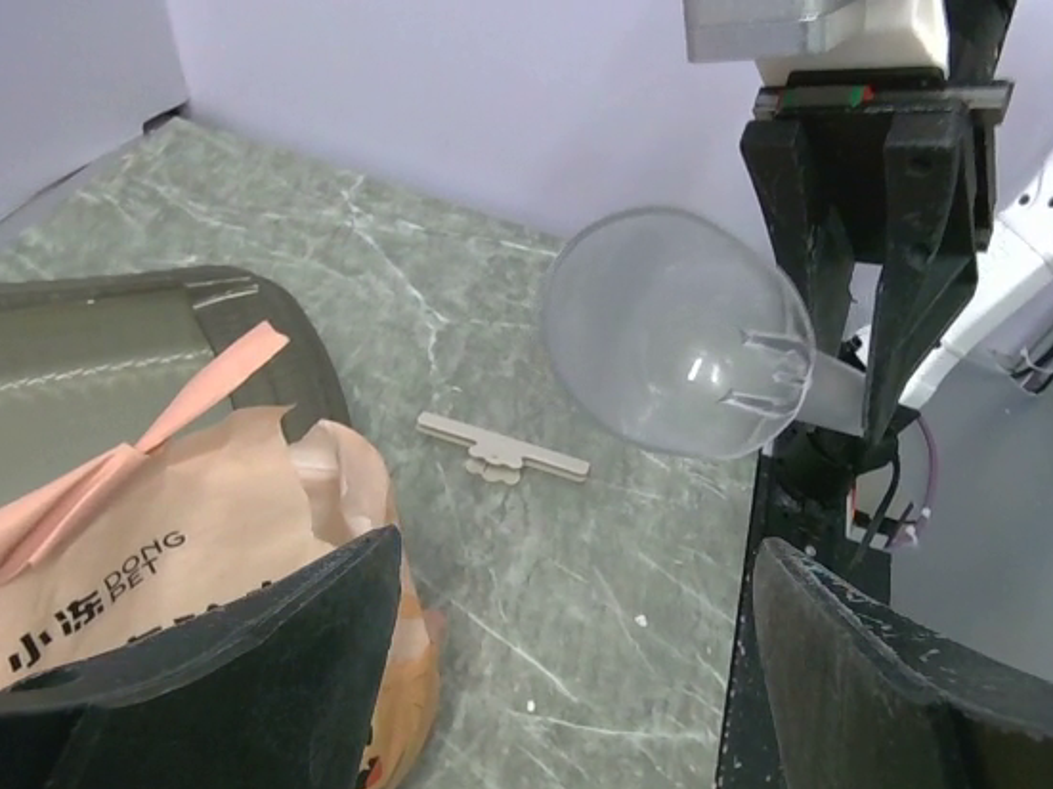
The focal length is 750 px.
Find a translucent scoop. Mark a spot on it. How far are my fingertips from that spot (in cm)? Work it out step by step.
Where the fingertips would meet: at (575, 552), depth ≈ 14.9 cm
Translucent scoop: at (677, 335), depth ≈ 22.1 cm
Ahead = object depth − fingertip depth = 22.1 − 14.9 = 7.2 cm
Right of the fingertips ≈ 2.7 cm
Down from the fingertips ≈ -5.5 cm
Total distance = √(ahead² + right² + down²) = √(7.2² + 2.7² + (-5.5)²) = 9.5 cm
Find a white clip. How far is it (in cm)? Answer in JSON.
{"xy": [499, 457], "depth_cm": 61.7}
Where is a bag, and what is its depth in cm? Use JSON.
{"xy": [163, 530], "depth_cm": 28.1}
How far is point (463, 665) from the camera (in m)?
0.516
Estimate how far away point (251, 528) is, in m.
0.299
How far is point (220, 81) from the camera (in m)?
0.825
